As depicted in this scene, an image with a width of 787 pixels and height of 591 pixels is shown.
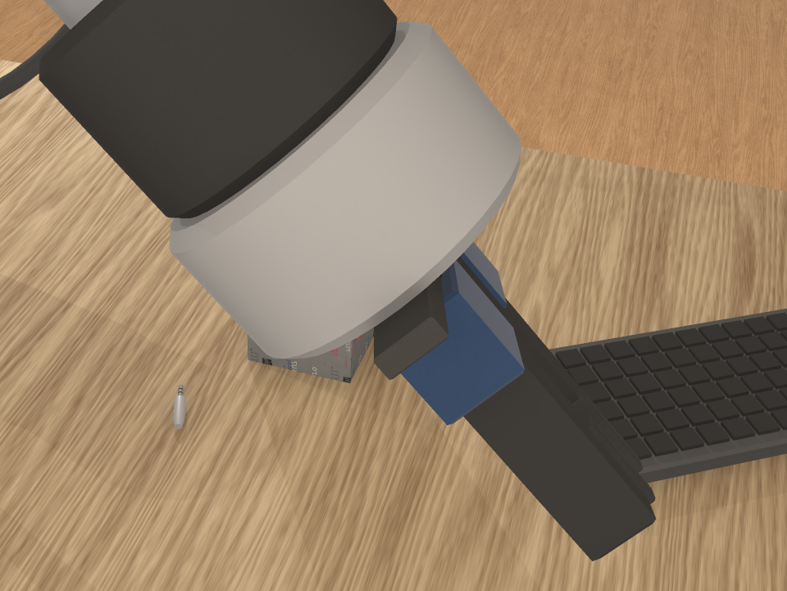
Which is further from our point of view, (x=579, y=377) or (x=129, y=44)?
(x=579, y=377)

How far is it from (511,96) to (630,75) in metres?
0.357

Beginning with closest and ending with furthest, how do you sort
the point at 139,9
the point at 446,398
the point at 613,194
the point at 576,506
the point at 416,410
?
the point at 139,9, the point at 446,398, the point at 576,506, the point at 416,410, the point at 613,194

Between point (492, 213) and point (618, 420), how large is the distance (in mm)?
553

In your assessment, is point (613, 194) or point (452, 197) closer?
point (452, 197)

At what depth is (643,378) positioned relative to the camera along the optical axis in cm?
83.1

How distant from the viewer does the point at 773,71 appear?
3.230m

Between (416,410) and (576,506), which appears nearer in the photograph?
(576,506)

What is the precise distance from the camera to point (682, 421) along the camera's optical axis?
797 mm

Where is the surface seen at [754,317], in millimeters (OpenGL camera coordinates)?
(267, -16, -902)

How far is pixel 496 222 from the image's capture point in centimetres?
101.6

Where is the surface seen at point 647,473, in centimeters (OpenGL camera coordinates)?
(15.9, -11.1, -76.4)

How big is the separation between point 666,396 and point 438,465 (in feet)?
0.544

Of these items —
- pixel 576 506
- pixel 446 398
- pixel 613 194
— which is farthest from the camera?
pixel 613 194

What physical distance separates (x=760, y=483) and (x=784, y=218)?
0.341m

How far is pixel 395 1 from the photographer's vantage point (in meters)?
3.481

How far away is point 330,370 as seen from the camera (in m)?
0.834

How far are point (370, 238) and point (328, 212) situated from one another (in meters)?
0.010

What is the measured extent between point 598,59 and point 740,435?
8.412 feet

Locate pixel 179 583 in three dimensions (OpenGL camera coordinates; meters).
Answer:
(-0.121, -0.162, -0.687)

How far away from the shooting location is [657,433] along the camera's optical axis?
2.593ft

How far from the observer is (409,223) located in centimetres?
25.4

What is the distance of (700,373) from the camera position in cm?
84.0
